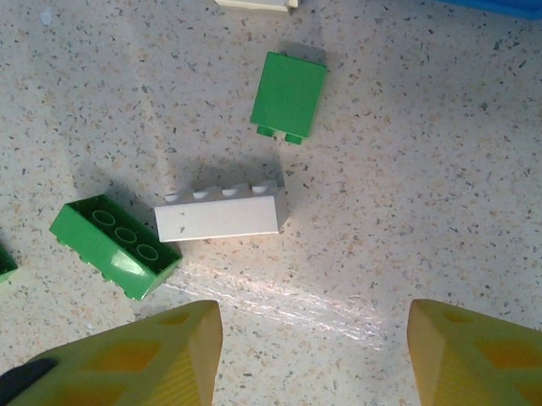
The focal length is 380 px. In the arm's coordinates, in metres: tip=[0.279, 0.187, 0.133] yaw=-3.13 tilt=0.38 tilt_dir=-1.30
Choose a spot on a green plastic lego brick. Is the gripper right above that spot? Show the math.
Green plastic lego brick: pixel (94, 226)
Spot straight below the gripper: (334, 221)
Offset right in the image ≈ -0.126 m
Offset up in the image ≈ 0.001 m
Image right, in the arm's axes = (cos(yaw), sin(yaw)) = (cos(-3.13), sin(-3.13)) = (-1.000, -0.012)
Image up, in the arm's axes = (-sin(yaw), cos(yaw)) = (0.012, -1.000)
Move = offset right × image right + offset up × image up = -0.126 × (-1.000, -0.012) + 0.001 × (0.012, -1.000) = (0.126, 0.001) m
Goal = tip + move = (0.279, 0.187) + (0.126, 0.001) = (0.405, 0.188) m
Length of the move = √(0.126² + 0.001²) = 0.126 m
Lined up (within 0.02 m)? 0.126 ≥ 0.02, so no
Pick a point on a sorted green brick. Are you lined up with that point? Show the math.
Sorted green brick: pixel (7, 264)
Spot straight below the gripper: (334, 221)
Offset right in the image ≈ -0.208 m
Offset up in the image ≈ -0.031 m
Image right, in the arm's axes = (cos(yaw), sin(yaw)) = (cos(-3.13), sin(-3.13)) = (-1.000, -0.012)
Image up, in the arm's axes = (-sin(yaw), cos(yaw)) = (0.012, -1.000)
Move = offset right × image right + offset up × image up = -0.208 × (-1.000, -0.012) + (-0.031) × (0.012, -1.000) = (0.208, 0.033) m
Goal = tip + move = (0.279, 0.187) + (0.208, 0.033) = (0.487, 0.220) m
Length of the move = √(0.208² + 0.033²) = 0.211 m
Lined up (within 0.02 m)? 0.211 ≥ 0.02, so no
